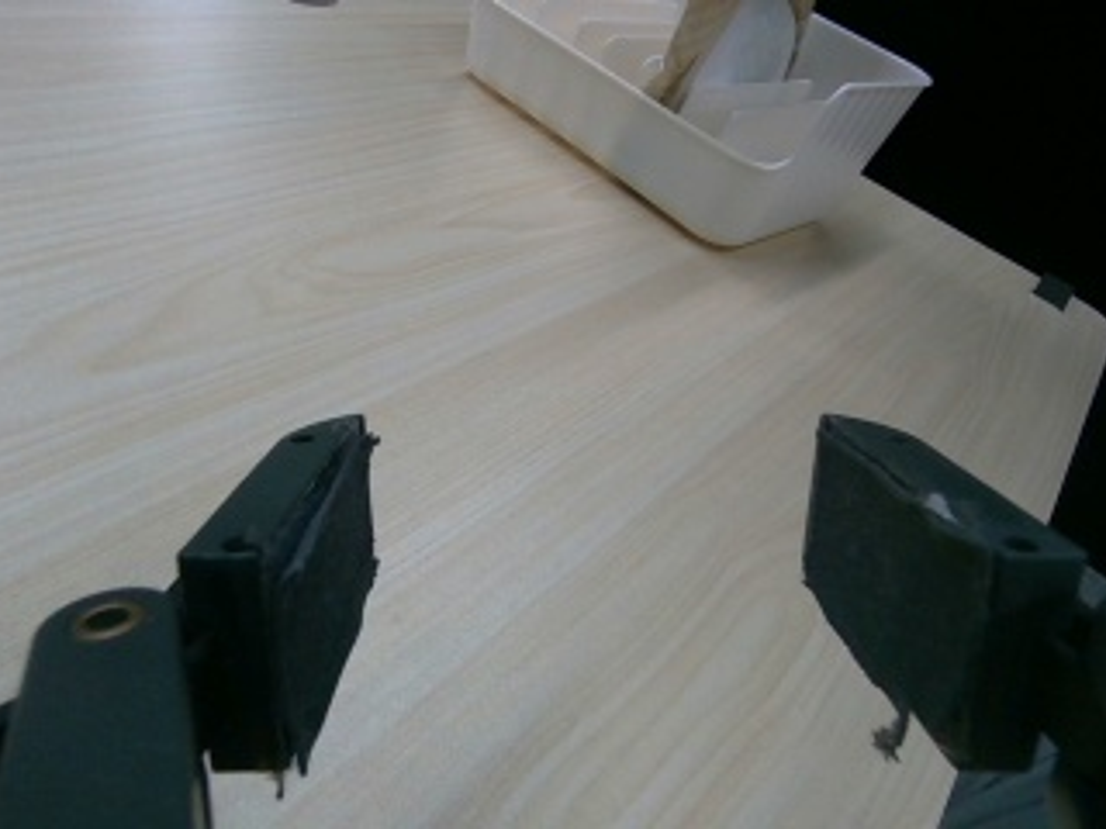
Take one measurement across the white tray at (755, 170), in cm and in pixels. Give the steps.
Real span ≈ 19.6 cm
Edges: (517, 104), (882, 141)
Apparent span = sqrt((882 - 517)^2 + (141 - 104)^2) = 367 px
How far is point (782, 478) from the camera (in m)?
0.269
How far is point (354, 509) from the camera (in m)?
0.091
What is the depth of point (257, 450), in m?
0.212
